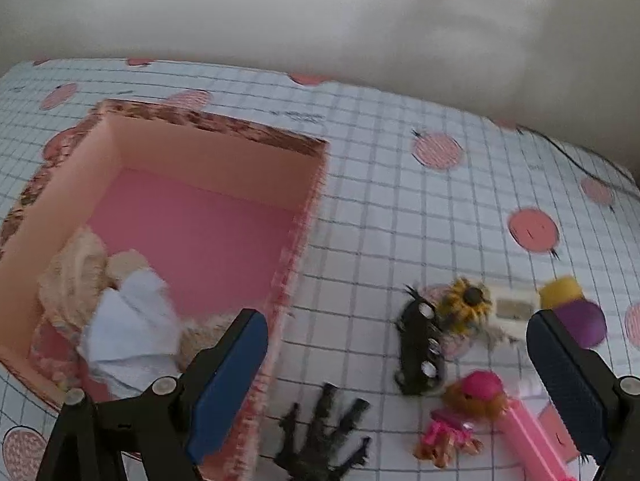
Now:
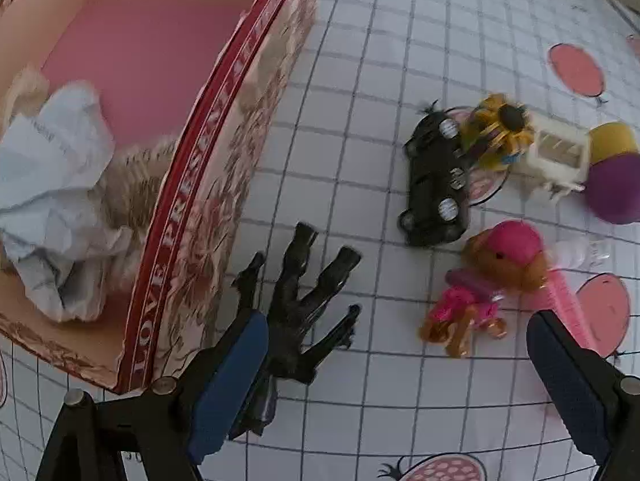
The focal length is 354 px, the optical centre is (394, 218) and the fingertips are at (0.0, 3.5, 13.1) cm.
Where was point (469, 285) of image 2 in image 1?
[447, 418]
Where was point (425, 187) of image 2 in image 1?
[411, 353]
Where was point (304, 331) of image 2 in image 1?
[330, 455]
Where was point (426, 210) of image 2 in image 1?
[413, 369]
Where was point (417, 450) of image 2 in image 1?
out of view
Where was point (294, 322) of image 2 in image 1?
[323, 449]
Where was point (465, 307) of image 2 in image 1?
[446, 432]
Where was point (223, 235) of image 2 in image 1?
[271, 392]
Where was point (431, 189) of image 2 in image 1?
[415, 354]
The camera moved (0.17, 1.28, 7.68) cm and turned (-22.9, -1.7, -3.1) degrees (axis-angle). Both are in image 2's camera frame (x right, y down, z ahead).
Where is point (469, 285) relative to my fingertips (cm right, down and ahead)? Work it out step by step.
Same point in image 1: (447, 418)
Lens distortion: too large to triangulate
Estimated depth ≈ 16.1 cm
Right of the camera = (x - centre x) * depth / focal length = (469 - 394) * 16.1 / 354 = 3.4 cm
Down from the camera = (y - centre y) * depth / focal length = (285 - 218) * 16.1 / 354 = 3.0 cm
Offset = (right, down, depth) - fingertips = (3.4, 3.0, 16.1) - (0.0, 3.5, 13.1) = (3.4, -0.5, 3.0) cm
Between the fingers? no
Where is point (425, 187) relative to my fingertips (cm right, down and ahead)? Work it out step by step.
Same point in image 1: (411, 353)
Lens distortion: too large to triangulate
Estimated depth ≈ 17.8 cm
Right of the camera = (x - centre x) * depth / focal length = (425 - 394) * 17.8 / 354 = 1.6 cm
Down from the camera = (y - centre y) * depth / focal length = (187 - 218) * 17.8 / 354 = -1.6 cm
Offset = (right, down, depth) - fingertips = (1.6, -1.6, 17.8) - (0.0, 3.5, 13.1) = (1.6, -5.1, 4.7) cm
Between the fingers? no
